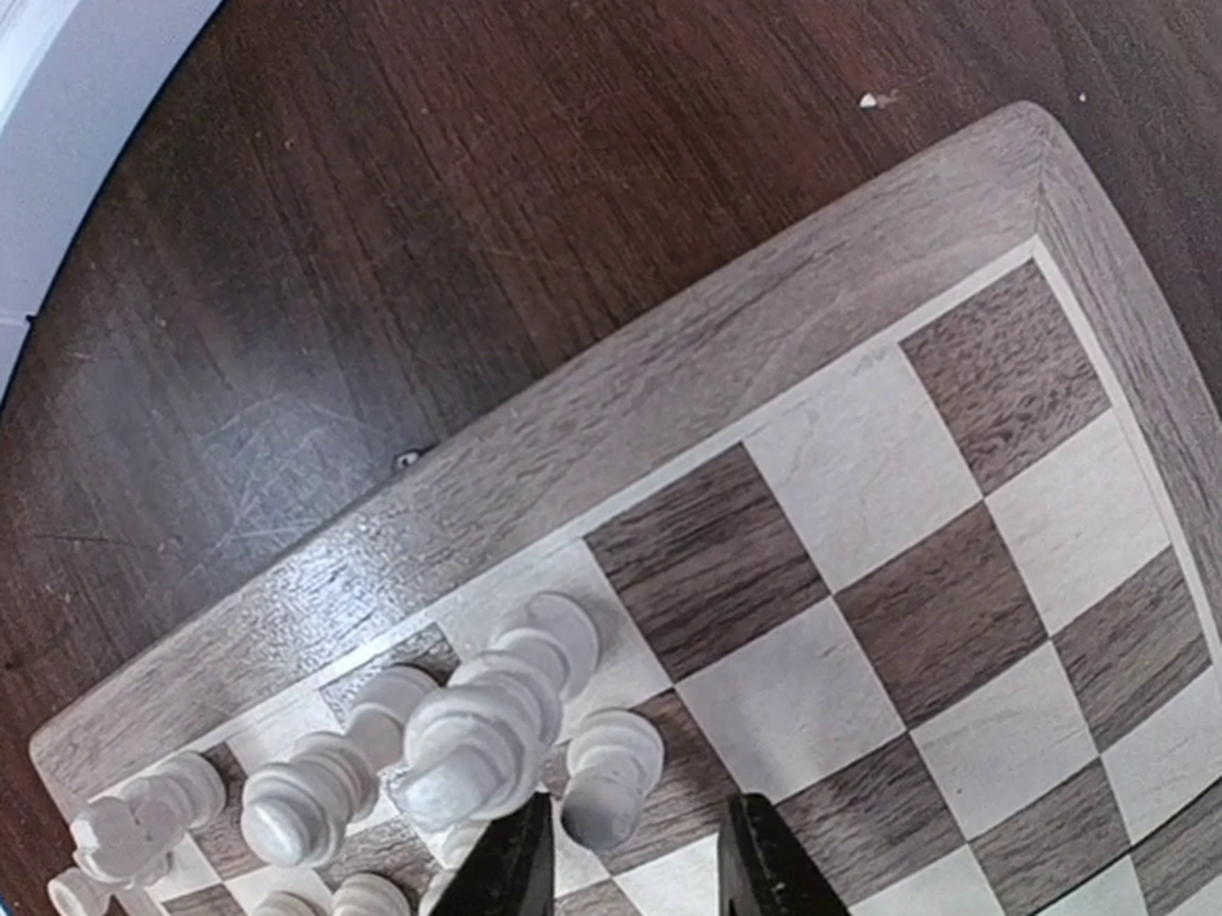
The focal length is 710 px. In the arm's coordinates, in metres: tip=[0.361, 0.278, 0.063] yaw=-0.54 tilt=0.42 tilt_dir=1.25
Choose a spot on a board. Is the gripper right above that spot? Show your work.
Board: pixel (891, 508)
Spot straight below the gripper: (636, 827)
Gap right in the image ≈ 0.041 m
Gap up in the image ≈ 0.044 m
Image right, in the arm's axes = (cos(yaw), sin(yaw)) = (cos(-0.54), sin(-0.54)) = (0.858, -0.514)
Image up, in the arm's axes = (-sin(yaw), cos(yaw)) = (0.514, 0.858)
Move = gap right × image right + gap up × image up = 0.041 × (0.858, -0.514) + 0.044 × (0.514, 0.858) = (0.058, 0.017) m
New position = tip + move = (0.361, 0.278) + (0.058, 0.017) = (0.419, 0.295) m
Distance to move = √(0.058² + 0.017²) = 0.060 m
Lined up (within 0.02 m)? 0.060 ≥ 0.02, so no
